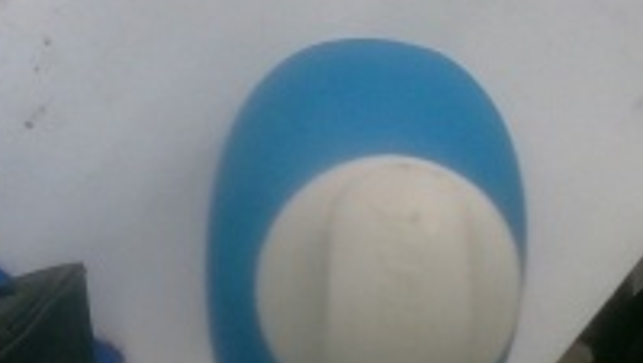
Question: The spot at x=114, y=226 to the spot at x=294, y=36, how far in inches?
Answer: Looks like 3.9 inches.

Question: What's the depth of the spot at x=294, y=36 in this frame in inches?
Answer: Close to 10.6 inches.

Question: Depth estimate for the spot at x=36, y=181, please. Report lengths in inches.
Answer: It's 10.5 inches away.

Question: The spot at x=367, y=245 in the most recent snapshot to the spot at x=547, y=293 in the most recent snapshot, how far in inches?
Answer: About 8.7 inches, straight-line.

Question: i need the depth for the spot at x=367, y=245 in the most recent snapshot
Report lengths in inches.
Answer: It's roughly 3.0 inches from the lens.

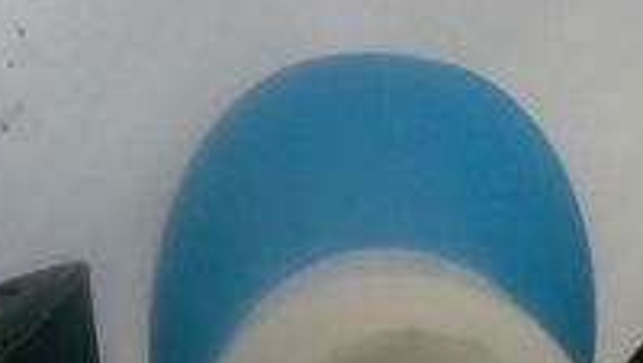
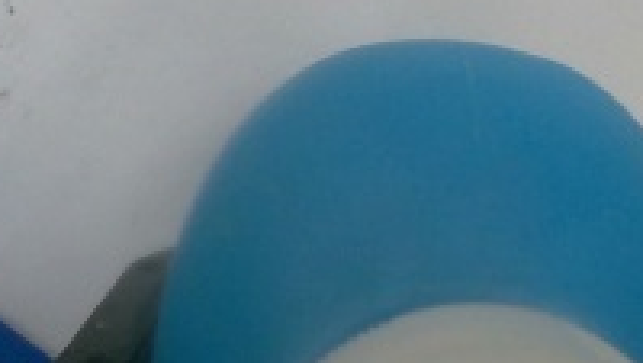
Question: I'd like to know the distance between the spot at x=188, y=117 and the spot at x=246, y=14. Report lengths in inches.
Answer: 1.4 inches or so.

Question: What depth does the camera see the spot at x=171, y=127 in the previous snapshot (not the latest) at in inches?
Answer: It's about 9.3 inches away.

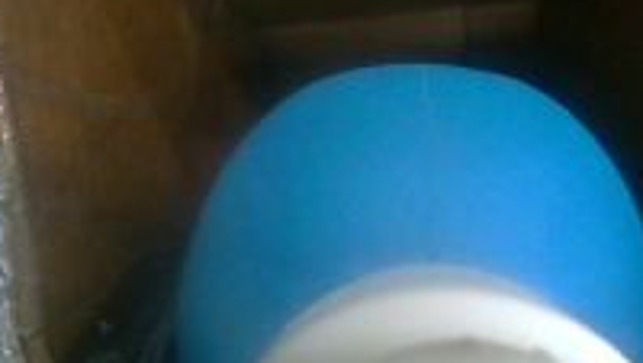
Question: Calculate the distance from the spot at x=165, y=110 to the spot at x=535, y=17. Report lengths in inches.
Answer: approx 5.3 inches

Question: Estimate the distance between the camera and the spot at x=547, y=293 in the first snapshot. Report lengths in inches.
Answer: I'd say 10.9 inches.

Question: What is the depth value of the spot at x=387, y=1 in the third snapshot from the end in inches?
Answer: About 9.2 inches from the camera.

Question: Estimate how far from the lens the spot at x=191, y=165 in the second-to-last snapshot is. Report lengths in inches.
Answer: Its depth is about 8.7 inches.

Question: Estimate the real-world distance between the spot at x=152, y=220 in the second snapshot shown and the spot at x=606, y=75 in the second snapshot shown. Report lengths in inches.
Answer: Around 6.3 inches.

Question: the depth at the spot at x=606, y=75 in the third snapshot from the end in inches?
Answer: Its depth is about 9.2 inches.

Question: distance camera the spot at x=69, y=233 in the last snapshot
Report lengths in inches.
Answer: Depth: 3.7 inches.

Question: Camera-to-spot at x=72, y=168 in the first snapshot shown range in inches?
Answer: The spot at x=72, y=168 in the first snapshot shown sits about 10.6 inches away.

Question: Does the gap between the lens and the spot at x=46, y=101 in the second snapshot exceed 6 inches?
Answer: Yep

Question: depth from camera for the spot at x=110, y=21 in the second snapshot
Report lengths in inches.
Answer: Close to 9.2 inches.

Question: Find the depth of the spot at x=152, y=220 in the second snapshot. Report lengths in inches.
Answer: Around 9.4 inches.

